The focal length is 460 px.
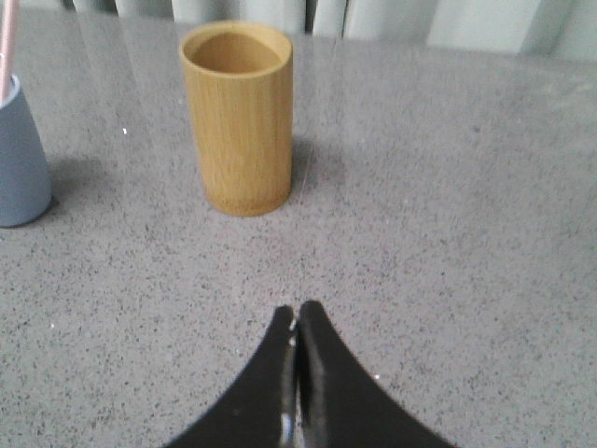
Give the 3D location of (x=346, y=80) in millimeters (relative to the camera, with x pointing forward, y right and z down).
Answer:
(563, 62, -162)

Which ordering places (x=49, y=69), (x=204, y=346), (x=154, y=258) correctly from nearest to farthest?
1. (x=204, y=346)
2. (x=154, y=258)
3. (x=49, y=69)

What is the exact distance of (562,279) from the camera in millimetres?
355

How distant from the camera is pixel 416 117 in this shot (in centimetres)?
51.1

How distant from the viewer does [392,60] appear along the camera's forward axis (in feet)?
1.981

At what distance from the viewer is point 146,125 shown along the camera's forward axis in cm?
48.1

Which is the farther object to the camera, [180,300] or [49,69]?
[49,69]

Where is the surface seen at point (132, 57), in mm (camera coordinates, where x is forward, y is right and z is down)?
(587, -206, -197)

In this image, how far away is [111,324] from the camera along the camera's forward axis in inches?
12.35

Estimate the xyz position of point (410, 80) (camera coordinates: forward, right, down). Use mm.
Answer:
(568, 142, -163)

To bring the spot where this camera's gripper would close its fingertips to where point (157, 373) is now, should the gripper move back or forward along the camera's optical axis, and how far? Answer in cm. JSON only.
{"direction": "forward", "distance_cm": 17.4}

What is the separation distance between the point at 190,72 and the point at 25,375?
0.712 ft

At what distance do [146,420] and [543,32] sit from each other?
65.0 cm

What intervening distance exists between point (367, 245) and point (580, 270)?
16.6 cm

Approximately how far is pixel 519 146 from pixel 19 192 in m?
0.462

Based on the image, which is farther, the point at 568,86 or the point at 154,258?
the point at 568,86

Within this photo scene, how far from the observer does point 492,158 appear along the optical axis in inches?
18.20

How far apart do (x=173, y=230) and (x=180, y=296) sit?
0.219 feet

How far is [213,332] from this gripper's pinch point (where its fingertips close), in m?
0.210

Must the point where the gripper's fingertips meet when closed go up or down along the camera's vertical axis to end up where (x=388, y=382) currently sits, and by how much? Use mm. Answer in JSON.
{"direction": "down", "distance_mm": 75}

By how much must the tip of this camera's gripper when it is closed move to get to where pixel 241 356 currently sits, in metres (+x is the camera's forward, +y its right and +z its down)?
(0.184, -0.038, 0.061)

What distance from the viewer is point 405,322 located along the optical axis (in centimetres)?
32.2

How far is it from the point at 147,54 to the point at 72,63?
0.090m

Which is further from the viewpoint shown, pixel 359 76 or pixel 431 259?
pixel 359 76

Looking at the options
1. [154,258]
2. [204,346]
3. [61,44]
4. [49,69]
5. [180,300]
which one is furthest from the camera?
[61,44]

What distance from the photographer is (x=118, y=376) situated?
288mm

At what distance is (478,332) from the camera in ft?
1.046
